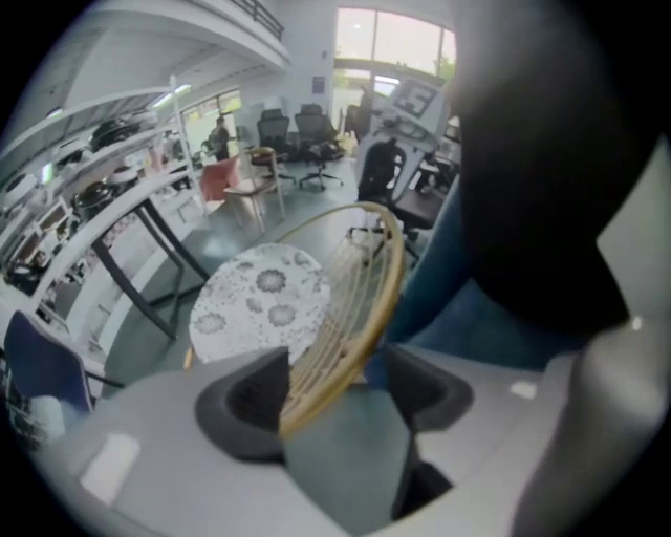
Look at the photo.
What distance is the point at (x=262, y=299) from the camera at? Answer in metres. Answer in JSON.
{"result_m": 0.429}
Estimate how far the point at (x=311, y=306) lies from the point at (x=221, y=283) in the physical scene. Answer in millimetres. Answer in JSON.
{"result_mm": 320}
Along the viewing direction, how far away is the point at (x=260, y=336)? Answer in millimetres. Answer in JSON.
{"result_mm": 352}
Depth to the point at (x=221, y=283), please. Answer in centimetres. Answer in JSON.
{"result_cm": 44.7}
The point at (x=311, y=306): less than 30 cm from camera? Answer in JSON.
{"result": false}
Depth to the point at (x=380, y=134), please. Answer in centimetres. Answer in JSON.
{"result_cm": 20.1}
